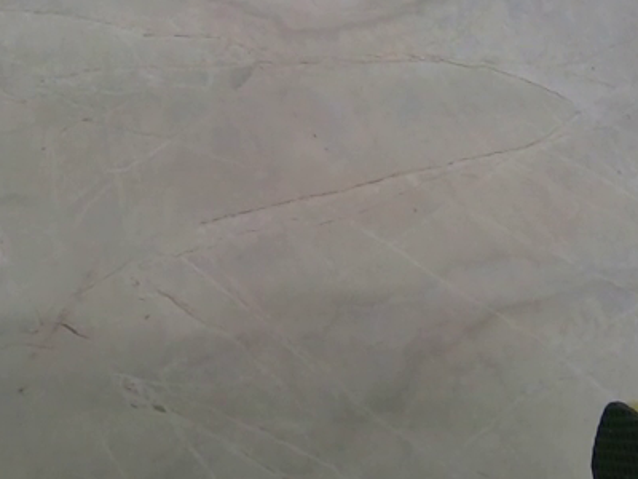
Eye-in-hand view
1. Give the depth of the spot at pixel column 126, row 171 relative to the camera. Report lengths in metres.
0.163 metres
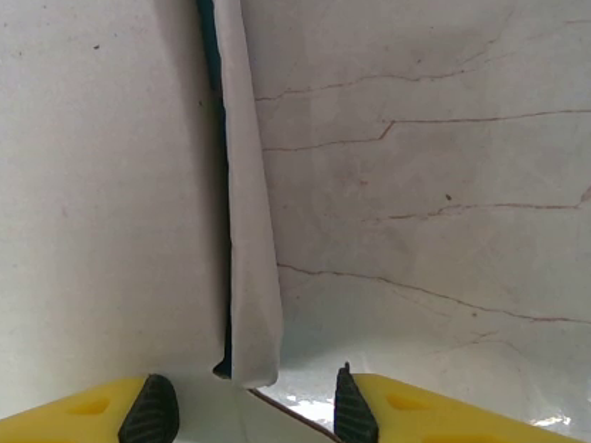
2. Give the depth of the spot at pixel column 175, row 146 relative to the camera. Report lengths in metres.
0.105 metres
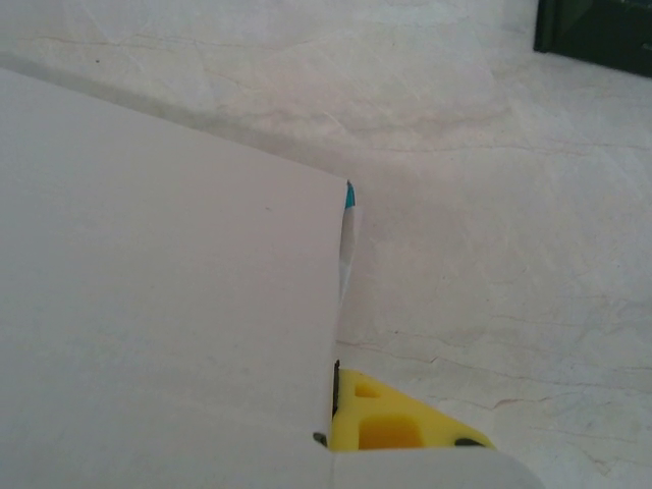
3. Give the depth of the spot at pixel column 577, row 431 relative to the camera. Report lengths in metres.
0.182 metres
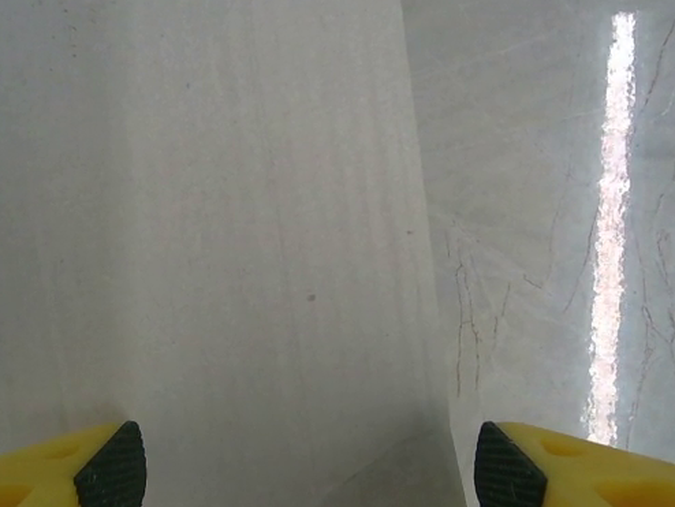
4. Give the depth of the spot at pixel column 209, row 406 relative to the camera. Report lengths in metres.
0.093 metres
